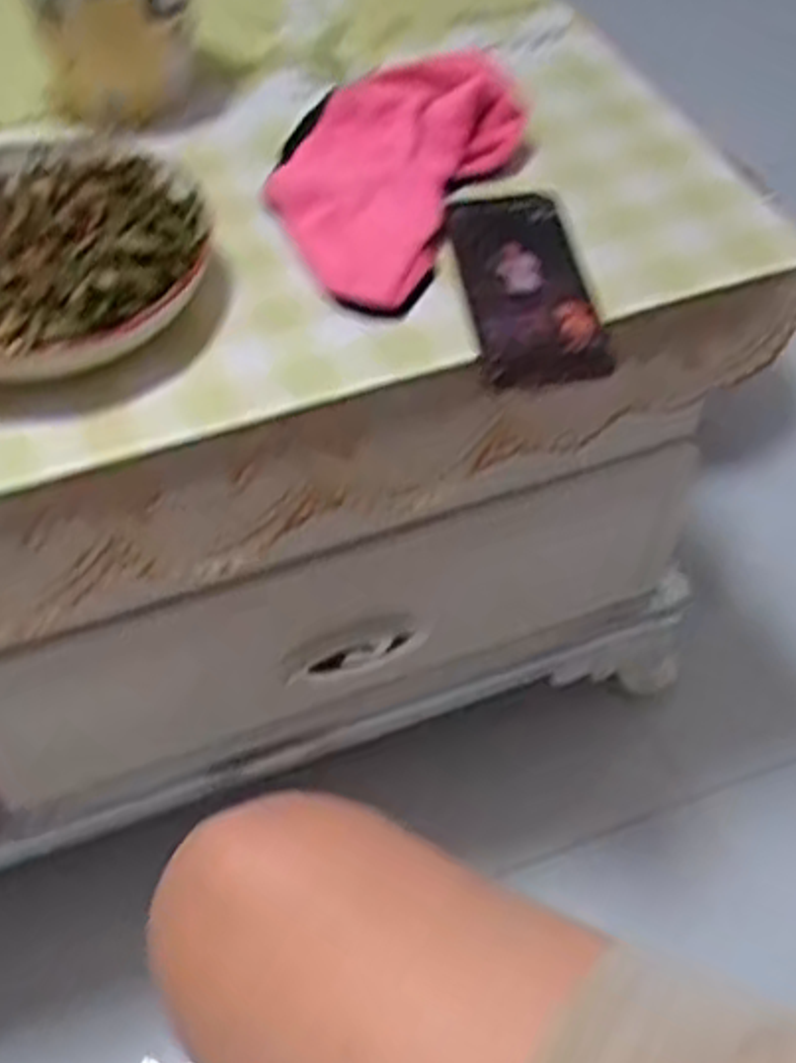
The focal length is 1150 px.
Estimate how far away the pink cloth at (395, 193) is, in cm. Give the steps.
Opposite edges: (482, 52), (317, 284)
Physical size across the view ≈ 18.3 cm
Size in pixels = √((482 − 317)² + (284 − 52)²) = 285 px
Distance from the camera = focal length × physical size ÷ size in pixels = 1150 × 18.3 ÷ 285 = 73.8 cm
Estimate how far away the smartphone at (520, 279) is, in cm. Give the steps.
Opposite edges: (503, 195), (558, 384)
Physical size across the view ≈ 11.8 cm
Size in pixels = √((558 − 503)² + (384 − 195)²) = 197 px
Distance from the camera = focal length × physical size ÷ size in pixels = 1150 × 11.8 ÷ 197 = 68.9 cm
